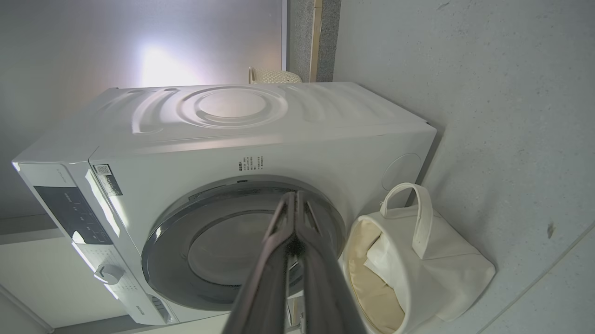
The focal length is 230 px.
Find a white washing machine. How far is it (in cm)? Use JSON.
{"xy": [160, 174], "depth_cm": 36.5}
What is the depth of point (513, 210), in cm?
37.9
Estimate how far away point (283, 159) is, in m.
0.413
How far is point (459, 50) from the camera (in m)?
0.440
